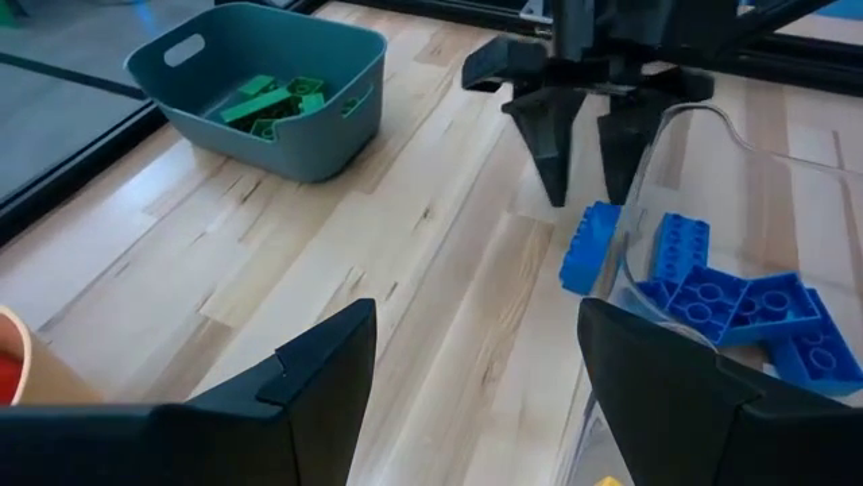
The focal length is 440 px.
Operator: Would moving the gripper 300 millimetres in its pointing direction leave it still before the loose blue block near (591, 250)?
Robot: Nope.
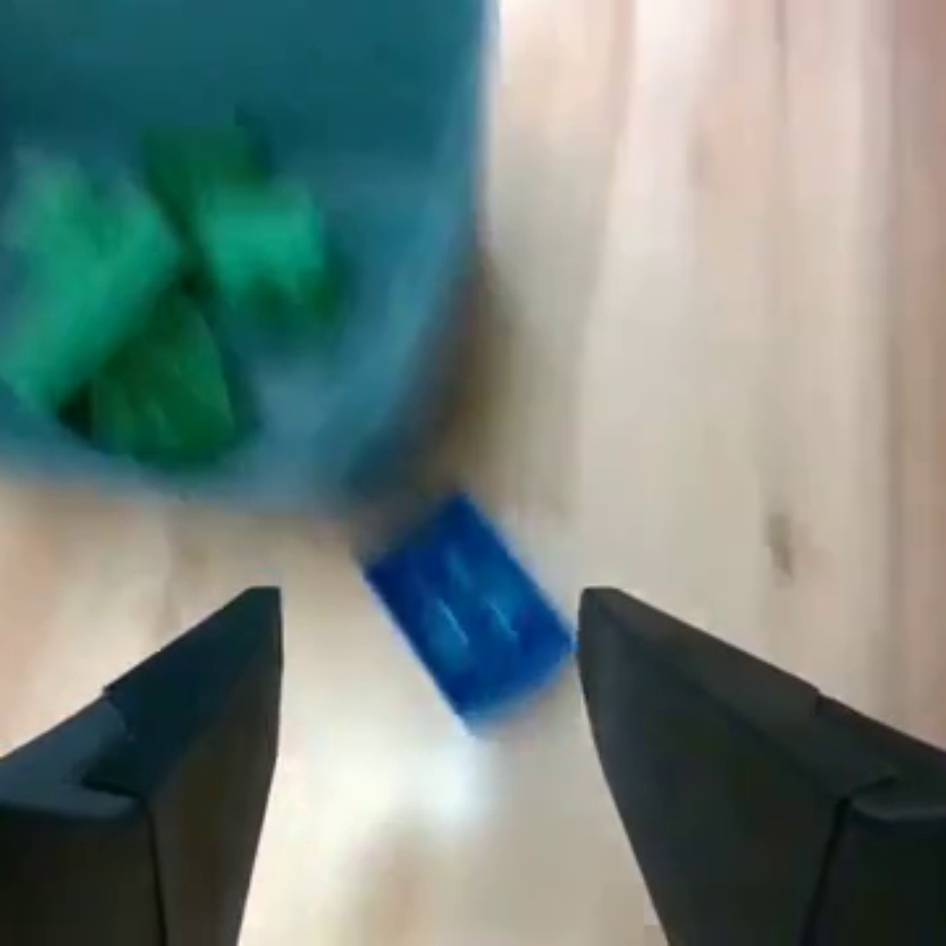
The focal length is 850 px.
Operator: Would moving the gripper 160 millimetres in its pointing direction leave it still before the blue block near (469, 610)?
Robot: Nope.
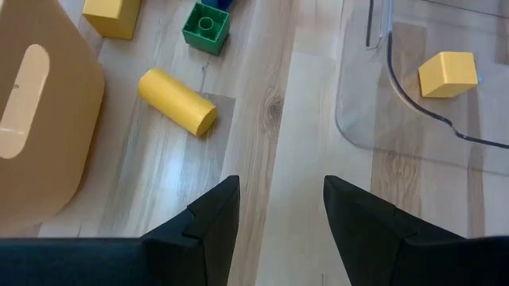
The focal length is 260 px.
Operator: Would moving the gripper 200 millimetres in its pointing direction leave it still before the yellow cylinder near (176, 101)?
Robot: Nope.
